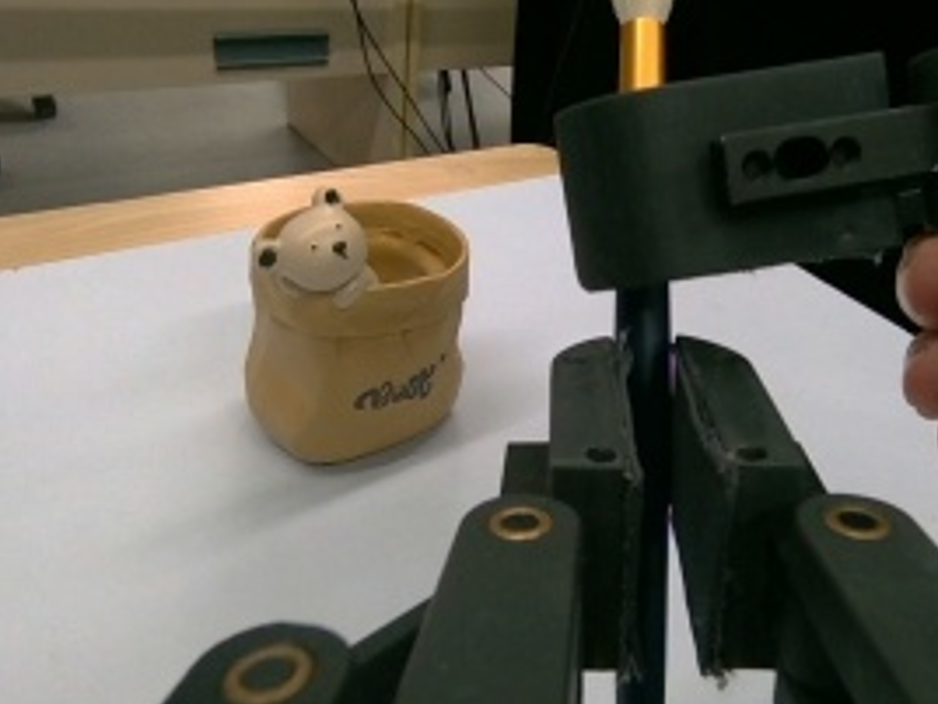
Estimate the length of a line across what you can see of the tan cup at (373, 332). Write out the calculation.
Actual size ≈ 7.2 cm
Edges: (253, 332), (456, 332)
Apparent size = 456 − 253 = 203 px
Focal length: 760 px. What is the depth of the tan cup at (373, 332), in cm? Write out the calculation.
Distance from the camera = focal length × actual size ÷ apparent size = 760 × 7.2 ÷ 203 = 27.0 cm
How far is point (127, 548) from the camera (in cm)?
24.6
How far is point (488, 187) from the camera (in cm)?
51.7
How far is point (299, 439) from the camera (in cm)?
27.6
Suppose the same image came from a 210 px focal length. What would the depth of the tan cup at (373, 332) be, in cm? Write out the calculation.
Distance from the camera = focal length × actual size ÷ apparent size = 210 × 7.2 ÷ 203 = 7.4 cm
